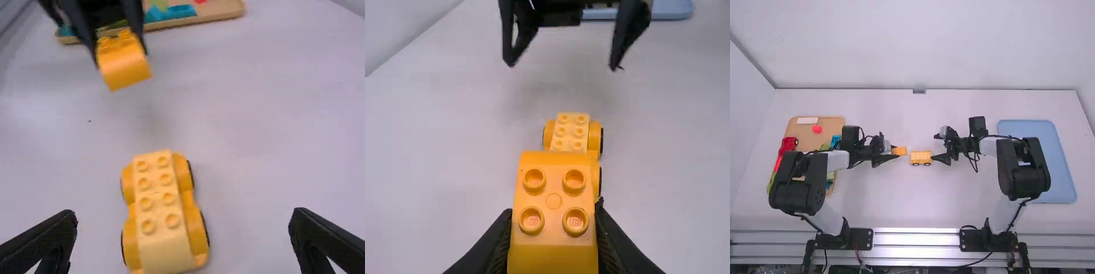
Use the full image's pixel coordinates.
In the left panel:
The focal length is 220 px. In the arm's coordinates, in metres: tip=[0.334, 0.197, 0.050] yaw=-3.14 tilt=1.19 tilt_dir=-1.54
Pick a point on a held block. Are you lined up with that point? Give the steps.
Held block: at (122, 62)
Spot straight below the gripper: (192, 260)
Error right in the picture ≈ -0.040 m
Error up in the picture ≈ 0.103 m
Picture right, in the arm's axes = (cos(yaw), sin(yaw)) = (cos(-3.14), sin(-3.14)) = (-1.000, -0.002)
Picture up, in the arm's axes = (-sin(yaw), cos(yaw)) = (0.002, -1.000)
Move = error right * picture right + error up * picture up = -0.040 * (-1.000, -0.002) + 0.103 * (0.002, -1.000) = (0.040, -0.103) m
Target = tip + move = (0.334, 0.197) + (0.040, -0.103) = (0.374, 0.094) m
Distance to move = sqrt(0.040^2 + (-0.103)^2) = 0.110 m
Lined up (within 0.02 m)? 0.110 >= 0.02, so no
